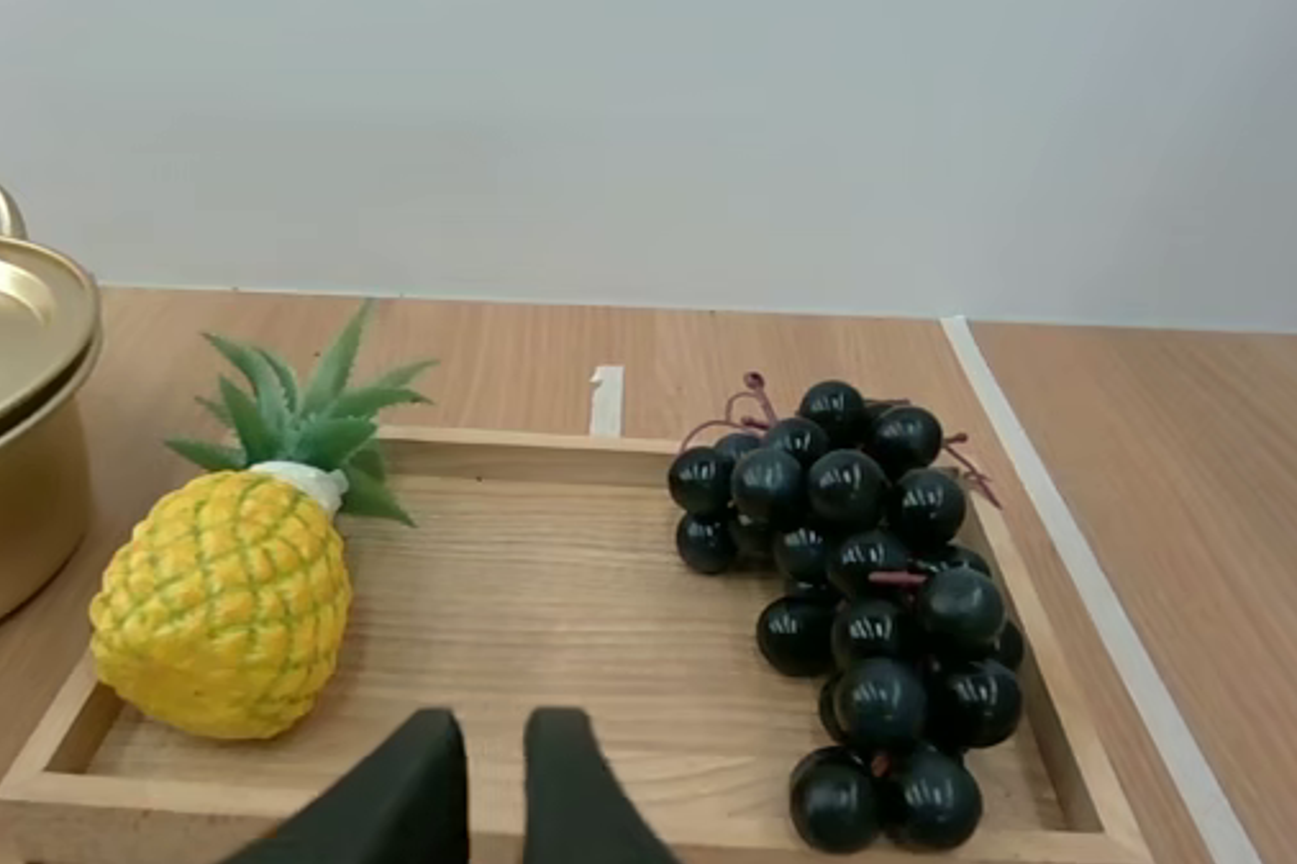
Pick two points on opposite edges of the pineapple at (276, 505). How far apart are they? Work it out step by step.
Real size ≈ 13.2 cm
Opposite edges: (180, 726), (364, 303)
Apparent size = √((364 - 180)² + (726 - 303)²) = 461 px
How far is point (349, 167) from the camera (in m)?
0.448
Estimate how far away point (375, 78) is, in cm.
42.4
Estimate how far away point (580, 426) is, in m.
0.397
